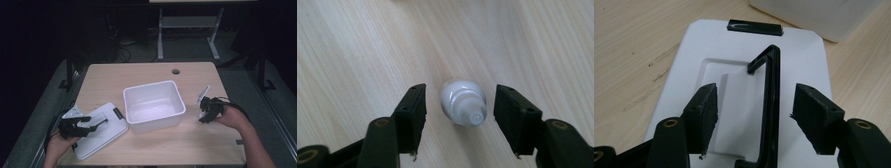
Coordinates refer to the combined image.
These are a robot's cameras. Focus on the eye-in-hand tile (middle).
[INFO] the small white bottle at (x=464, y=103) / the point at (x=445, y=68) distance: 6 cm
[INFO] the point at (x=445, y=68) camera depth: 15 cm
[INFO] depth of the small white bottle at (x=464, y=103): 10 cm
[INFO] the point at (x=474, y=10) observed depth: 15 cm
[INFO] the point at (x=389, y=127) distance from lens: 6 cm
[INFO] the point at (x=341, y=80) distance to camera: 14 cm
